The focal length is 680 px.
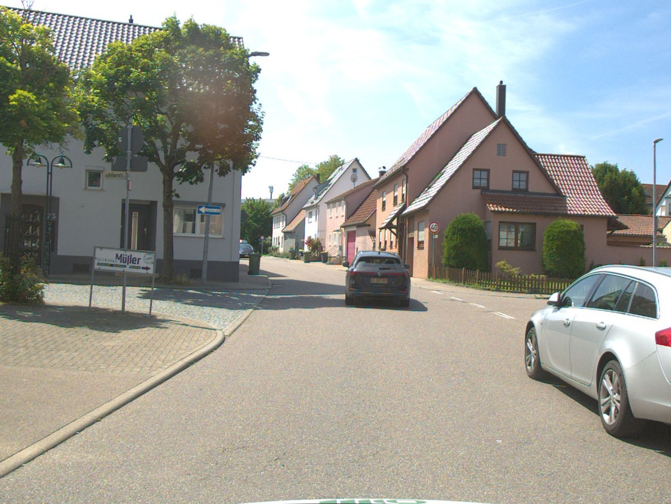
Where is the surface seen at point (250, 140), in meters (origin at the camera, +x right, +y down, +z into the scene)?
(-2.67, -3.33, 21.14)

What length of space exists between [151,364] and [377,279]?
32.0 ft

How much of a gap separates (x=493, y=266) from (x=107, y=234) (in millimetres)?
18598

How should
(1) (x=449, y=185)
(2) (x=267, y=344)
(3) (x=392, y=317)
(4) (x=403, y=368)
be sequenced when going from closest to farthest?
(4) (x=403, y=368) < (2) (x=267, y=344) < (3) (x=392, y=317) < (1) (x=449, y=185)

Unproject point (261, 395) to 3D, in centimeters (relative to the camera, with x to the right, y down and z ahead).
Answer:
(-80, 147, 731)

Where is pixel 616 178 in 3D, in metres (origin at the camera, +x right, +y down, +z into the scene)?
(20.02, -5.00, 48.21)

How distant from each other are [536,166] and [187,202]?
1907 cm

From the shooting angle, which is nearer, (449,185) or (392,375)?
(392,375)

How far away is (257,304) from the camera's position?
18486mm

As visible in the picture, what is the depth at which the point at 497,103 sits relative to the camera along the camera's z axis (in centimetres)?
4069

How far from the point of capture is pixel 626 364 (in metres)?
5.89

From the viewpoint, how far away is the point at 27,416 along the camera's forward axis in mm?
5982

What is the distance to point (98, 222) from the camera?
2421 centimetres

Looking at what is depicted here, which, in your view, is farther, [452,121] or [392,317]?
[452,121]

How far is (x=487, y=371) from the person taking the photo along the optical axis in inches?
360

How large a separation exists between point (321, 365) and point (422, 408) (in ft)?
9.37

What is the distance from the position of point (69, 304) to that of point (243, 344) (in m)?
5.90

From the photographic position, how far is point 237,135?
21.2 m

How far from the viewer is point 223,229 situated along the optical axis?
2562 centimetres

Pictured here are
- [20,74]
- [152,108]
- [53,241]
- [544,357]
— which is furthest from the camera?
[53,241]

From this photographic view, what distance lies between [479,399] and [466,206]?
28.3m

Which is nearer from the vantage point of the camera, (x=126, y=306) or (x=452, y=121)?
(x=126, y=306)

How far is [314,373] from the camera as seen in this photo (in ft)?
28.4
